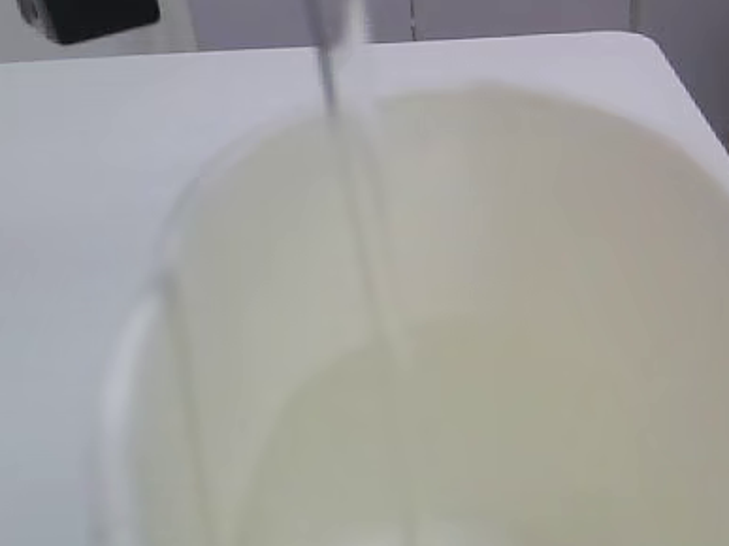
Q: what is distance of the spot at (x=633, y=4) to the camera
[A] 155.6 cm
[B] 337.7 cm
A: A
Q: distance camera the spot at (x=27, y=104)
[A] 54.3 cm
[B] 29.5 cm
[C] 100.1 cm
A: A
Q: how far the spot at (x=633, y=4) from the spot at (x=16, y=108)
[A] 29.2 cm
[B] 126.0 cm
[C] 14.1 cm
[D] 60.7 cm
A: B
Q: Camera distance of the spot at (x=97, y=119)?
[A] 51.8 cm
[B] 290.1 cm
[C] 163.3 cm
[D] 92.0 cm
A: A
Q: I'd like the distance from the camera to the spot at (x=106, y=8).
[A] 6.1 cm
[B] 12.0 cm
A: B
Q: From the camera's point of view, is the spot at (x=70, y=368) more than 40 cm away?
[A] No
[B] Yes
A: A
